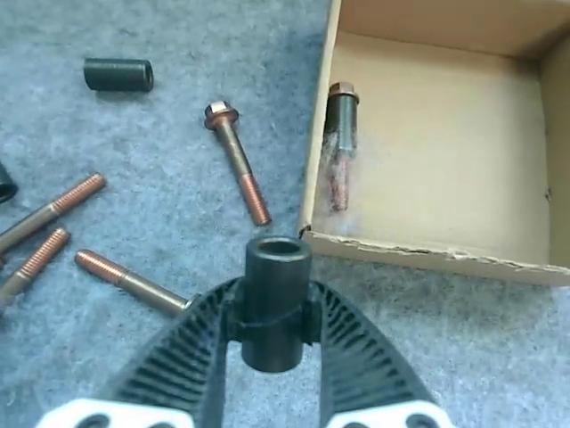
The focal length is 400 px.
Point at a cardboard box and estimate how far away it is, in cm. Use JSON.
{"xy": [461, 80], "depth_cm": 26.1}
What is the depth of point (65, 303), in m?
0.207
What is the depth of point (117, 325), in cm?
20.6
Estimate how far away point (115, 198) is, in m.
0.225
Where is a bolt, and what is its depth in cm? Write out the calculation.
Pixel: (223, 115)
Edge pixels: (213, 102), (268, 212)
Apparent size = sqrt((268 - 213)**2 + (212 - 102)**2) = 123 px
Physical size ~ 7.0 cm
Distance from the camera = focal length * physical size / apparent size = 400 * 7.0 / 123 = 22.8 cm
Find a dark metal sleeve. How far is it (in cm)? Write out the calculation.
Pixel: (105, 73)
Edge pixels: (118, 90), (119, 59)
Apparent size = sqrt((119 - 118)**2 + (90 - 59)**2) = 31 px
Physical size ~ 1.7 cm
Distance from the camera = focal length * physical size / apparent size = 400 * 1.7 / 31 = 21.9 cm
